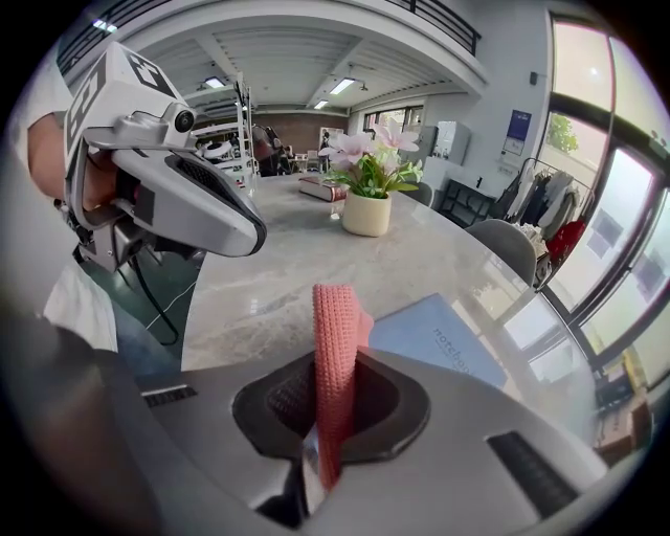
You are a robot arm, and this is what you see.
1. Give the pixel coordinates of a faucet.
Faucet not found
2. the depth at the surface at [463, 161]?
Roughly 2.025 metres
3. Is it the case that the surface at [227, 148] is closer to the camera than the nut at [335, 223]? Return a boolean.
Not found
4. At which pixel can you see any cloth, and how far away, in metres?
[335, 351], 0.072 metres
